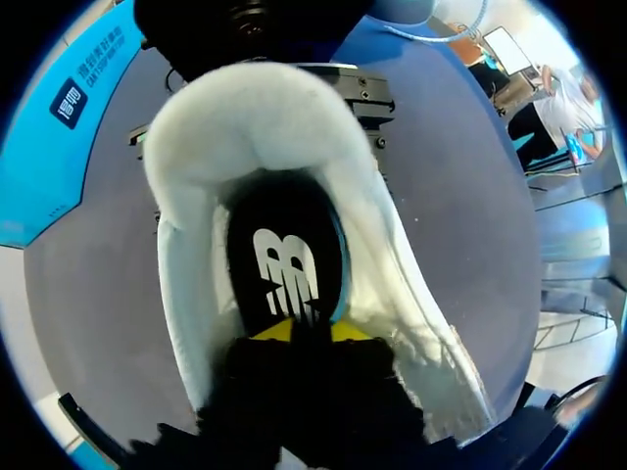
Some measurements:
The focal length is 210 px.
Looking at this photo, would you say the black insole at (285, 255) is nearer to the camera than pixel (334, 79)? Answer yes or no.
no
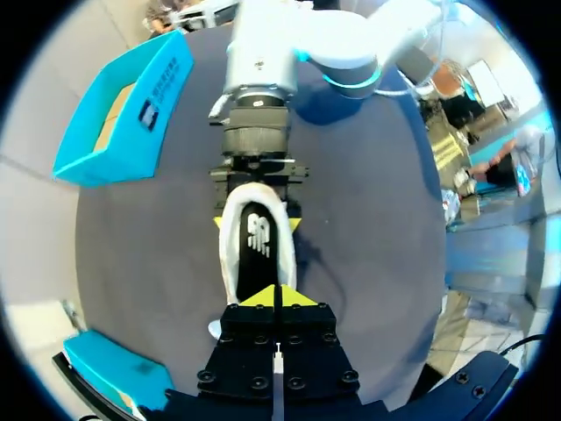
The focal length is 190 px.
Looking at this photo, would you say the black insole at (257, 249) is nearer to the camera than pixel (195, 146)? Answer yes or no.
yes
